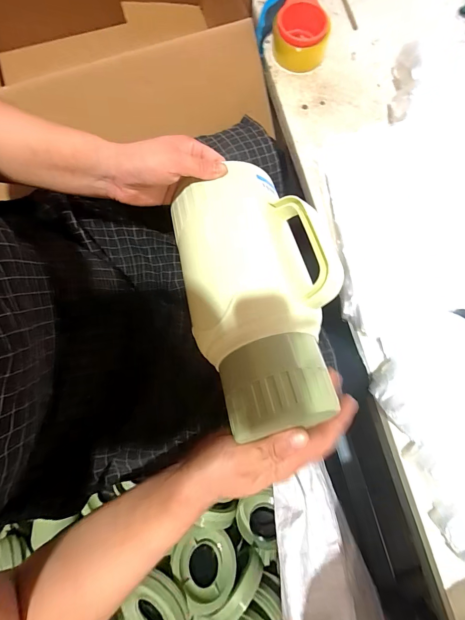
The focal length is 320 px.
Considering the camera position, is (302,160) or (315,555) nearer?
(302,160)

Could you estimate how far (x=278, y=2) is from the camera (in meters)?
0.437

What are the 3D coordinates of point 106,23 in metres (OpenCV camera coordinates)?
(-0.352, -0.805, 0.800)

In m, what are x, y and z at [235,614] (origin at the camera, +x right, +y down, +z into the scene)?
(0.012, 0.571, 0.727)

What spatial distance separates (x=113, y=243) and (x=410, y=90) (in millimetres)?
496

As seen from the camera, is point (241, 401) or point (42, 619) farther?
point (42, 619)

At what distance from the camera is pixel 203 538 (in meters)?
0.777

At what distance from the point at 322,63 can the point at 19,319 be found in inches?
22.54

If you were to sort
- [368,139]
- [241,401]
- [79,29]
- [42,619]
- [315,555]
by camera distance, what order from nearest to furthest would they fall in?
[241,401] → [42,619] → [368,139] → [315,555] → [79,29]

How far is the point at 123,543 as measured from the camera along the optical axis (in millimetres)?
322

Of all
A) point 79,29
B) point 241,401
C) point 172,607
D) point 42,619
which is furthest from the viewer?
point 79,29

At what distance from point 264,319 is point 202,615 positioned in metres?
0.728

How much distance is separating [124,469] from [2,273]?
0.299 meters

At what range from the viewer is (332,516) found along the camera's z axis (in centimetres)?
60.3

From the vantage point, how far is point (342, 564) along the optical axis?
1.897 feet

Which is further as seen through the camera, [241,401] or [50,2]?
[50,2]

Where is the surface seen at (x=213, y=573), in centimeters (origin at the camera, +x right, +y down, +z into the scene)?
(-3.3, 52.1, 75.7)

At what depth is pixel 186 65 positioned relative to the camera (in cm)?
46.4

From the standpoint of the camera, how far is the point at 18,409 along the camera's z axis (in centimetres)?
26.6

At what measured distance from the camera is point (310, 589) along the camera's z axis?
0.576 meters

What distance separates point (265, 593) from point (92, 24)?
1430 millimetres

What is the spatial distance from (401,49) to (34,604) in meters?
0.824

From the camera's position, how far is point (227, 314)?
273mm
